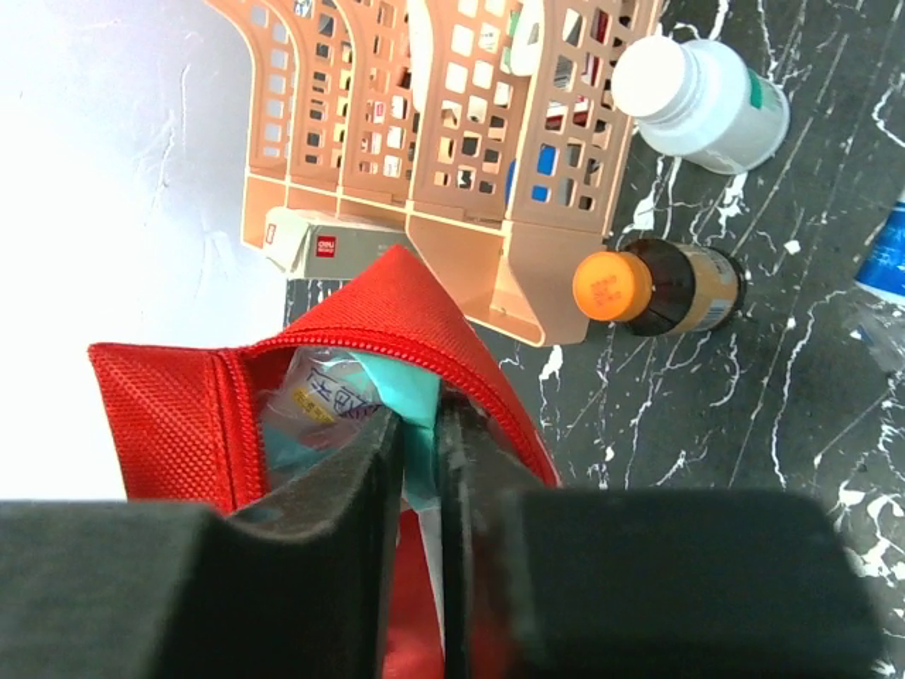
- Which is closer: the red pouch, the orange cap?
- the red pouch
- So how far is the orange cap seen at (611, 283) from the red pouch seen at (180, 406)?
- 16.7 centimetres
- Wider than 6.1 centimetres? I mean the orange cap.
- no
